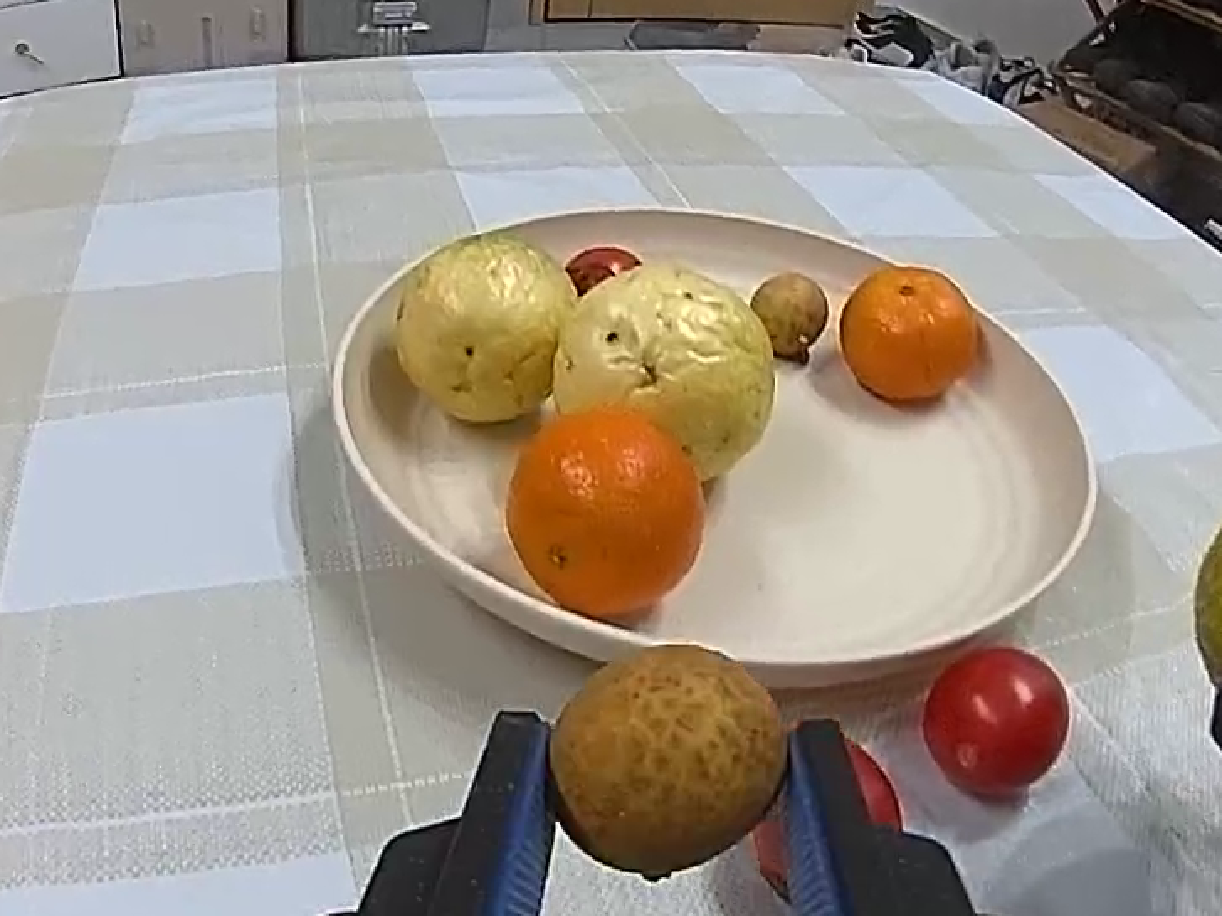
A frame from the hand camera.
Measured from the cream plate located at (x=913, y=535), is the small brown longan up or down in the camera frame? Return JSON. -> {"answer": "down"}
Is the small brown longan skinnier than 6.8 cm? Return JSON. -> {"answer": true}
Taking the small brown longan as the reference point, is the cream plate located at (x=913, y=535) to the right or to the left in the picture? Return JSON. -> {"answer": "right"}
